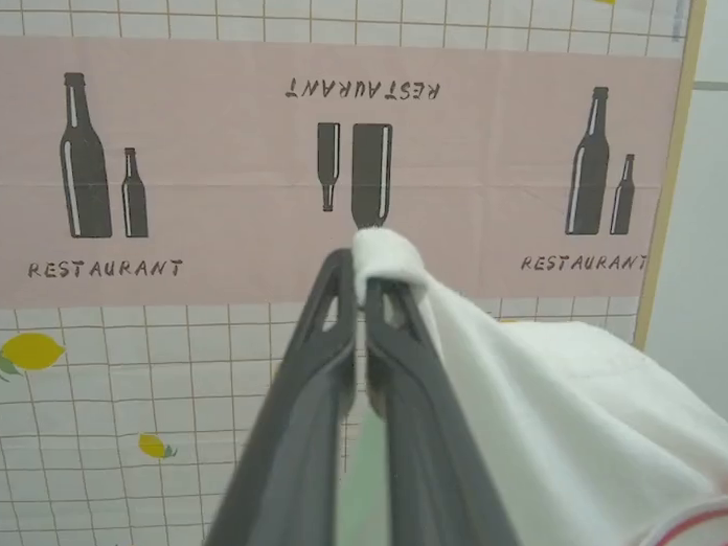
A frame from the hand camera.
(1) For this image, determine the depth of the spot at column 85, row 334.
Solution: 0.609 m
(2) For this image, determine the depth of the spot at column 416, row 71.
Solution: 0.575 m
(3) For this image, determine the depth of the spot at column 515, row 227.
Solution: 0.657 m
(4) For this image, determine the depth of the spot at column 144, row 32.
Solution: 0.512 m
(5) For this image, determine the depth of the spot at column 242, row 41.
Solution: 0.532 m
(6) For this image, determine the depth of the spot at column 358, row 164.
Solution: 0.598 m
